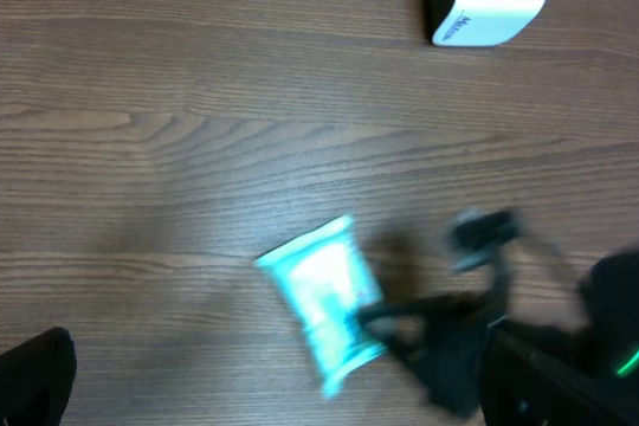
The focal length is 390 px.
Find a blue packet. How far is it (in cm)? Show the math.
Position in the image: (316, 265)
Opposite edges: (300, 235), (366, 361)
Size in pixels = √((366 - 300)² + (361 - 235)²) = 142 px
True size ≈ 12.9 cm
Distance from the camera = focal length · true size / size in pixels = 390 · 12.9 / 142 = 35.4 cm
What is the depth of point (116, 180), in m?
0.330
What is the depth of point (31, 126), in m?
0.323
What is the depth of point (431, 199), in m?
0.372
